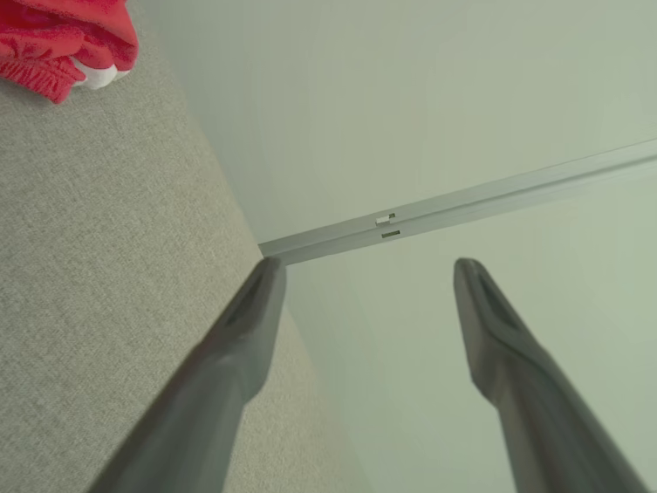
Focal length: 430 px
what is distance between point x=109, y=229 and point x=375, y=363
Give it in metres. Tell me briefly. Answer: Straight-line distance, point x=109, y=229 to point x=375, y=363: 0.793 metres.
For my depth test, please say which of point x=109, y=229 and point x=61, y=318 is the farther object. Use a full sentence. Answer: For point x=109, y=229 versus point x=61, y=318, the deeper object is point x=109, y=229.
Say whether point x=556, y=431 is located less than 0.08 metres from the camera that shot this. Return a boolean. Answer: true
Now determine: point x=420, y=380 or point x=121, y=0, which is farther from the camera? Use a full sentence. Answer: Between point x=420, y=380 and point x=121, y=0, the greater distance from the camera belongs to point x=420, y=380.
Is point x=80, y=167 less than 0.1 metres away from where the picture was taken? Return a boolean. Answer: false
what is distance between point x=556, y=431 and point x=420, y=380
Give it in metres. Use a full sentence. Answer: The direct distance between point x=556, y=431 and point x=420, y=380 works out to 0.974 metres.
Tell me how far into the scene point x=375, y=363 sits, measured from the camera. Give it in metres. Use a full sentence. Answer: Point x=375, y=363 has a depth from the camera of 0.959 metres.
